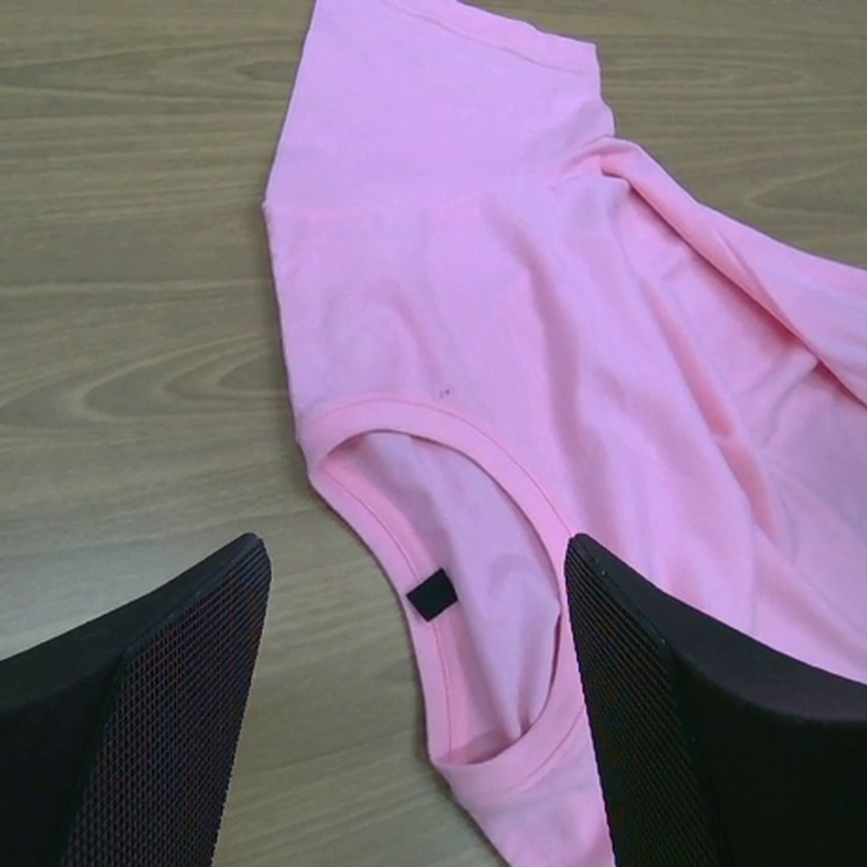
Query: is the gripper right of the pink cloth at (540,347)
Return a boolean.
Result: false
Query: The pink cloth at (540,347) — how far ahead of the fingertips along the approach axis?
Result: 20.4 cm
